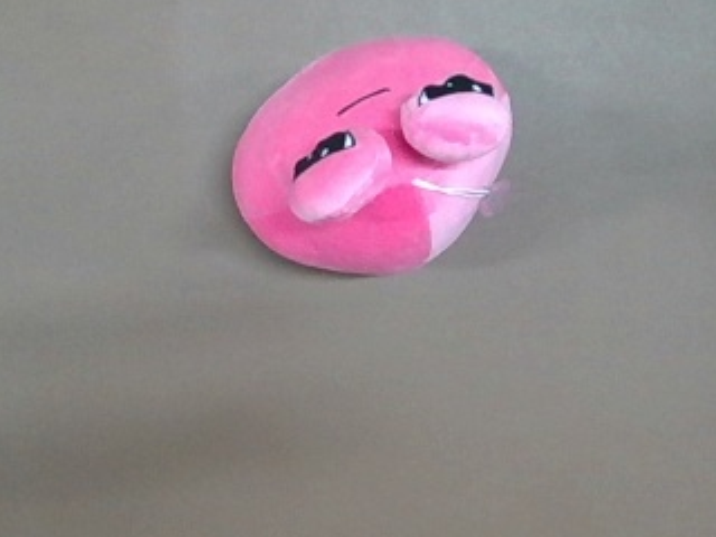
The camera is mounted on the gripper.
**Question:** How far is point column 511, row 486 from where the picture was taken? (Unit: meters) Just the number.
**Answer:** 0.686

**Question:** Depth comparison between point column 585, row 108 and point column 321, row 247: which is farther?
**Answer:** point column 585, row 108

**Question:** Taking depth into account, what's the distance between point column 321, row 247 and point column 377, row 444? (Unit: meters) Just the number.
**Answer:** 0.202

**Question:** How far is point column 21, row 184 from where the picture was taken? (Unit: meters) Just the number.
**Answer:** 0.645

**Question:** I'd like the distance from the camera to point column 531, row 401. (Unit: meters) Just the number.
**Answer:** 0.678

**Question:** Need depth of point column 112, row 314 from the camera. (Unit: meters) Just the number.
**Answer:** 0.660

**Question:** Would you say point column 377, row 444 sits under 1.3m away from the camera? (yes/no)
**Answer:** Yes

